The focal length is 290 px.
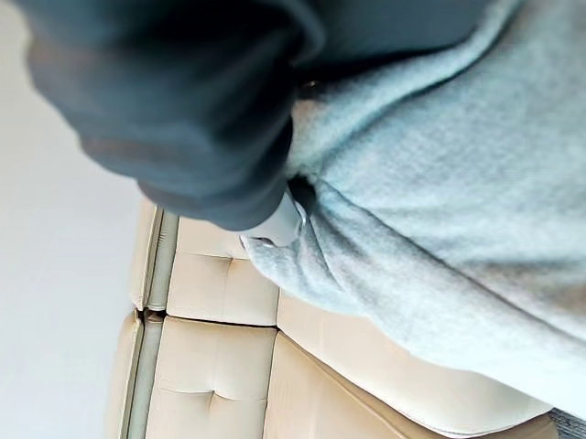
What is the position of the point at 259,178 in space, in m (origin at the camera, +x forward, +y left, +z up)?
(0.074, 0.005, 0.014)

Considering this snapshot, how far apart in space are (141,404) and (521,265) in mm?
1161

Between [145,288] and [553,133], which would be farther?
[145,288]

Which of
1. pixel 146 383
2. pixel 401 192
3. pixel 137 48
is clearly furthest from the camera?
pixel 146 383

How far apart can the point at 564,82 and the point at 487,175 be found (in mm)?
28

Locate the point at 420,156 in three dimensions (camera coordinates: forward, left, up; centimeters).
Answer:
(8.4, -4.1, 2.3)

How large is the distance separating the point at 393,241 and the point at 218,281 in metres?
0.93

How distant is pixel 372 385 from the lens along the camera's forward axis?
0.54 meters

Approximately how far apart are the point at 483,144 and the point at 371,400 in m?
0.59

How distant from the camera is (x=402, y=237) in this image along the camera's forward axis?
93 mm

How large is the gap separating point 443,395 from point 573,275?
43.5 cm

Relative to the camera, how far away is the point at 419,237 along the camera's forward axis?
0.09 m

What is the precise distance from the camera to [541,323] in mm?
82

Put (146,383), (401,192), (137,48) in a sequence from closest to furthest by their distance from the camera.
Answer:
(137,48), (401,192), (146,383)

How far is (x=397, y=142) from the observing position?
8.6 centimetres

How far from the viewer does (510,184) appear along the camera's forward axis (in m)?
0.08

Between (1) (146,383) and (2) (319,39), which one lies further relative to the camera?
(1) (146,383)

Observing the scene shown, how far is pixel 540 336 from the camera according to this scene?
0.08 m

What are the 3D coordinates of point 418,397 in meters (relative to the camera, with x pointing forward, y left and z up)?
(0.444, -0.212, -0.250)

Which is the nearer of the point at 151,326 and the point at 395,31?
the point at 395,31

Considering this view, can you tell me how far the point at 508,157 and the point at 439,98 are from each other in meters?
0.03

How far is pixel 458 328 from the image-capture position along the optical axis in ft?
0.30

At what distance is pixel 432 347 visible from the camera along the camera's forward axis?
0.10 m
